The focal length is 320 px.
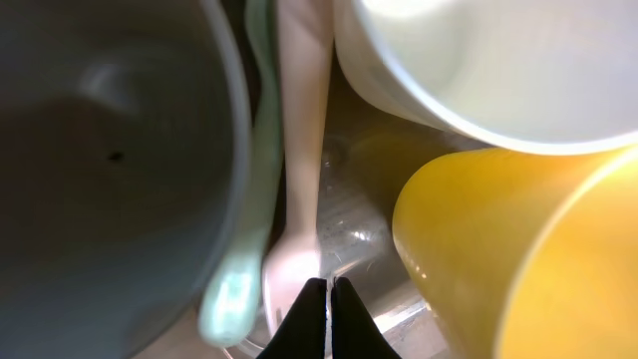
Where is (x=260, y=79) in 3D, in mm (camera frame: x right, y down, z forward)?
(-23, -39, 124)

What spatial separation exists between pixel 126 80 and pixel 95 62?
12mm

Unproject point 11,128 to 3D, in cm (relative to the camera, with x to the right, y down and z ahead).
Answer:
(-11.5, -1.9, 11.8)

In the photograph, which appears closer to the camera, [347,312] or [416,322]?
[347,312]

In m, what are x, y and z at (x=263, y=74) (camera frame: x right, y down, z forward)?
(-0.022, -0.041, 0.124)

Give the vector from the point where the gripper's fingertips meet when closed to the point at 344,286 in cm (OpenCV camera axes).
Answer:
(0.7, -0.6, -1.1)

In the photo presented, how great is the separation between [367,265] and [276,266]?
39 mm

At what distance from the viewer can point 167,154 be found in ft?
0.418

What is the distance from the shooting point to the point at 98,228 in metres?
0.130

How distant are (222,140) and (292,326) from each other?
0.085 metres

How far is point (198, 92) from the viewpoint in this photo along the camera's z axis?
4.87 inches

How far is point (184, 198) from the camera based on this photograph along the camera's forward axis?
131 millimetres

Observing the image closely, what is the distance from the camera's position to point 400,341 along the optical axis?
149 millimetres

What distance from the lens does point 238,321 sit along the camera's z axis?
126 mm

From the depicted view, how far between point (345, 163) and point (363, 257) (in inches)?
1.66

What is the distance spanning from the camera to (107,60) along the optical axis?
11.8cm

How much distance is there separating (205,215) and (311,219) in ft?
0.143

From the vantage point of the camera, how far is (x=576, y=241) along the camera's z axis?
110mm

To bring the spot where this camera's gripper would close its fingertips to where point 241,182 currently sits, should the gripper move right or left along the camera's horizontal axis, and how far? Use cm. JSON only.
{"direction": "left", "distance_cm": 3.2}

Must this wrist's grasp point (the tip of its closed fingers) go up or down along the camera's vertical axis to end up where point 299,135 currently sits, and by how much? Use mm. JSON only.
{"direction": "up", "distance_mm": 52}

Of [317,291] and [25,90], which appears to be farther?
[25,90]

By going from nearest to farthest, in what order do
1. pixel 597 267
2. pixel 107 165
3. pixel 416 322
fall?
1. pixel 597 267
2. pixel 107 165
3. pixel 416 322

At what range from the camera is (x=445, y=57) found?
0.131 metres

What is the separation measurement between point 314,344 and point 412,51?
115 millimetres

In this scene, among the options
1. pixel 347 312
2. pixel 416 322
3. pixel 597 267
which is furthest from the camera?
pixel 416 322

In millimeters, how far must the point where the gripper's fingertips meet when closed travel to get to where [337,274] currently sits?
46
